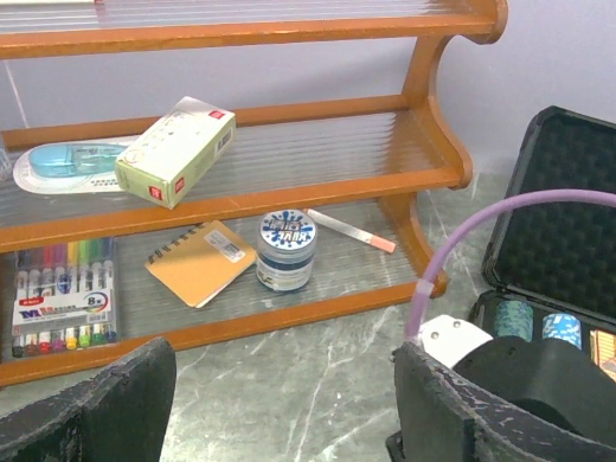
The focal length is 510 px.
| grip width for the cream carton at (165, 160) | 62 millimetres |
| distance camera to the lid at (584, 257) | 572 millimetres |
